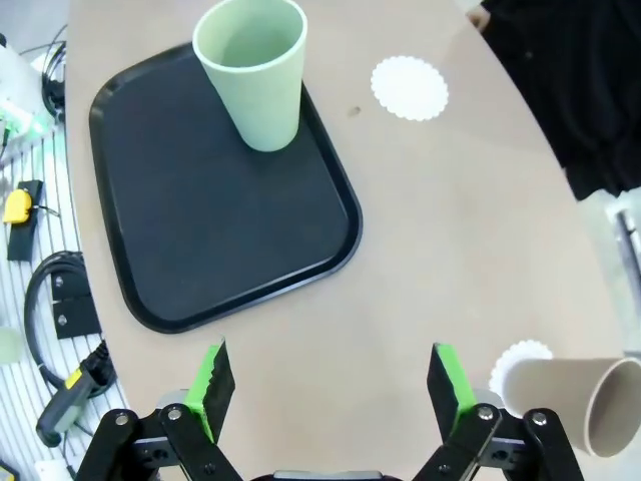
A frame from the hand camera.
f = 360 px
Prompt: Find the distance between the surface at [505, 308] and the camera. No need to be exact. Don't use digits.
Response: thirty-seven centimetres

Prompt: Is the black tray at [201, 230] set back farther from the camera than the mint cup at [252, 75]? Answer yes or no.
Response: yes

Prompt: Which is farther away in this picture, the table at [451, 230] or the taupe cup at [561, 404]?
Response: the table

Prompt: Let me know the depth of the bare coaster at [410, 87]. No need to be exact. Don't use digits.
Response: forty-one centimetres

Prompt: What's the straight distance from the taupe cup at [561, 404] over to the table at [451, 230]? No need to be exact. Don't use digits.
Response: twenty-one centimetres

Prompt: Estimate the distance that separates the bare coaster at [410, 87] and the black tray at [201, 230]. No need to be exact. Don't use digits.
Response: thirty centimetres

